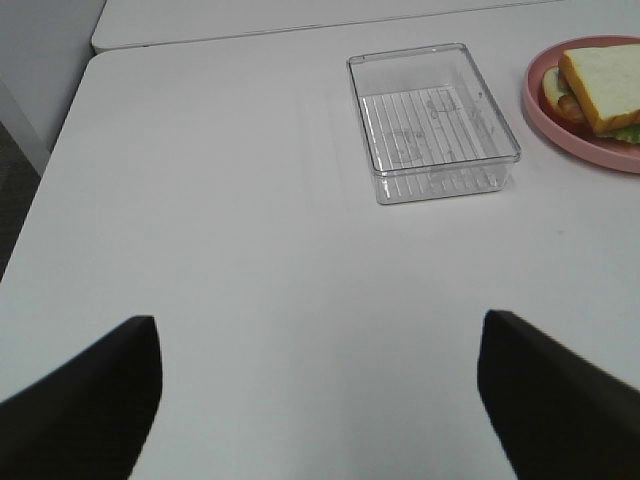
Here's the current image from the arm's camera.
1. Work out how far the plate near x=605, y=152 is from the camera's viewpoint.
approximately 46.7 cm
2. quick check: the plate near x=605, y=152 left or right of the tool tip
right
